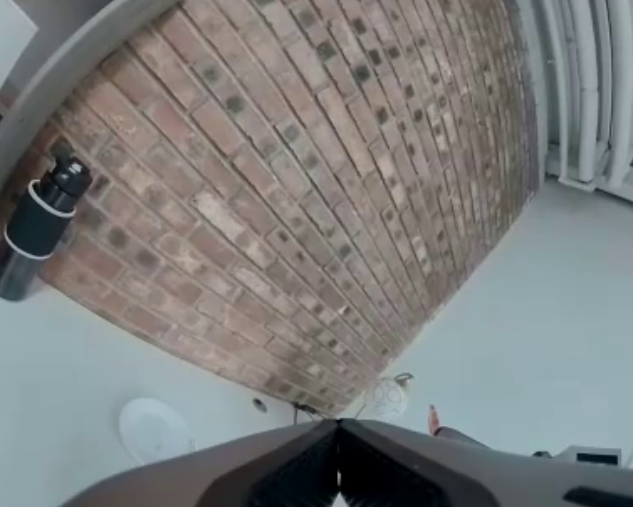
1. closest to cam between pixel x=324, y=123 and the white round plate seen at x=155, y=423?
The white round plate seen at x=155, y=423.
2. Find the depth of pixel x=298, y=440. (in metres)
0.075 m.
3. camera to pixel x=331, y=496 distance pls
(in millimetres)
81 mm.
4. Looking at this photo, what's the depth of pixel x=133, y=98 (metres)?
0.385 m.
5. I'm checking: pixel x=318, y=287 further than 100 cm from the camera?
No.
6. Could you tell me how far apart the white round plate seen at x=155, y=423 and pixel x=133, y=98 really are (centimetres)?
58.3 cm.
